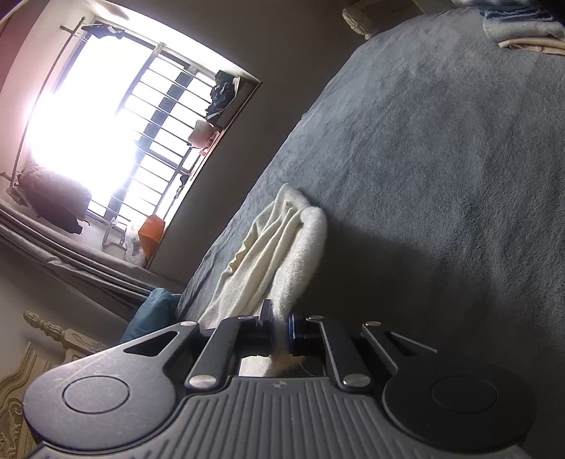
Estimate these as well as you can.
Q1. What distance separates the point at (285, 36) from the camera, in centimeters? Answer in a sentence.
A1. That's 113.9 cm.

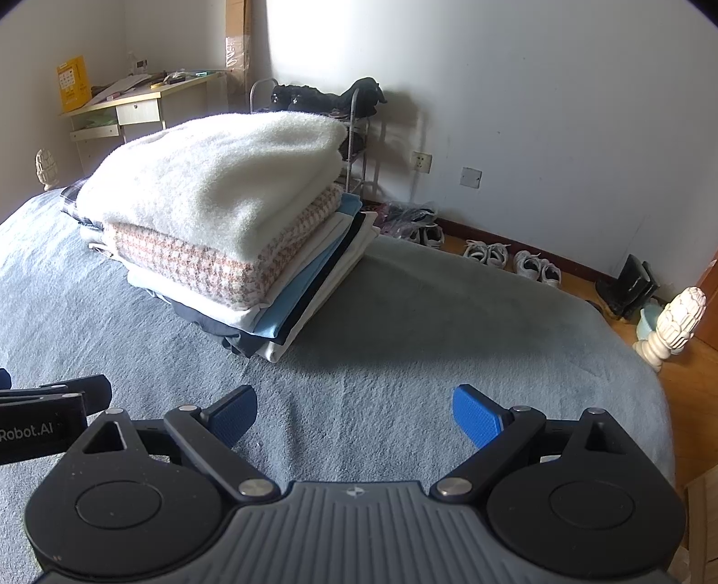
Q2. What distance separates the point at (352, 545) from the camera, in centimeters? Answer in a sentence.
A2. That's 4.1 cm.

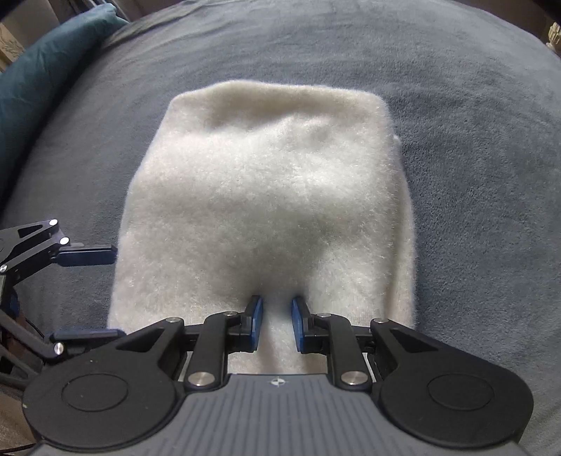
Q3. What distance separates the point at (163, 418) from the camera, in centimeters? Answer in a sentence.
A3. That's 4.1 cm.

